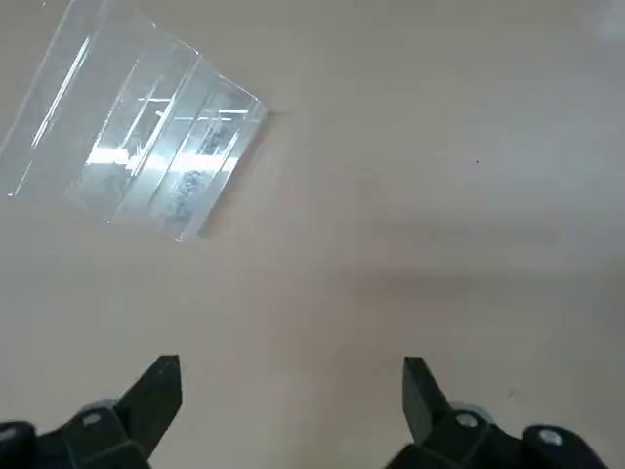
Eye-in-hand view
In three-dimensional space, how far apart are the holder at (x=147, y=166) and the spot at pixel (x=120, y=258)?
Answer: approx 16 centimeters
How far into the scene is the spot at pixel (x=120, y=258), counting from the camera?
Answer: Depth: 63 centimeters.
how far away is the holder at (x=147, y=166) from the camera in this shot
Answer: It's about 60 centimeters away.
Tell me the distance from the viewpoint to the spot at pixel (x=414, y=266).
Answer: 62 centimeters from the camera.
Please report the distance between the lens and the spot at pixel (x=263, y=340).
Answer: 64 centimeters.
Estimate the camera's range to the spot at pixel (x=527, y=216).
Answer: It's about 60 centimeters away.
